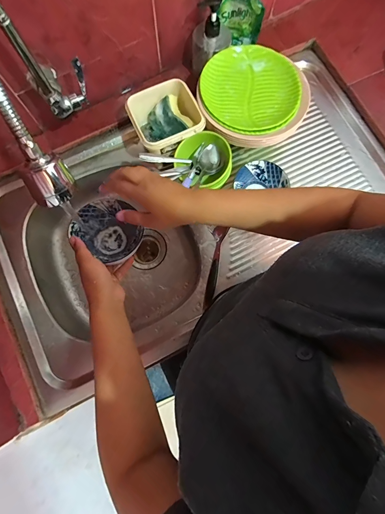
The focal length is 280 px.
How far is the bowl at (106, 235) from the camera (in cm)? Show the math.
Opposite edges: (79, 208), (135, 253)
Actual size ≈ 11.7 cm
Apparent size = √((135 − 79)² + (253 − 208)²) = 72 px
Distance = focal length × actual size / apparent size = 280 × 11.7 / 72 = 45.5 cm
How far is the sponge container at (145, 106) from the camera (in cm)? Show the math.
Opposite edges: (135, 130), (195, 100)
Actual size ≈ 14.0 cm
Apparent size = √((195 − 135)² + (130 − 100)²) = 67 px
Distance = focal length × actual size / apparent size = 280 × 14.0 / 67 = 58.5 cm
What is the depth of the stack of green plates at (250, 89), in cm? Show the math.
Opposite edges: (199, 91), (302, 91)
Actual size ≈ 20.5 cm
Apparent size = 302 − 199 = 103 px
Distance = focal length × actual size / apparent size = 280 × 20.5 / 103 = 55.7 cm
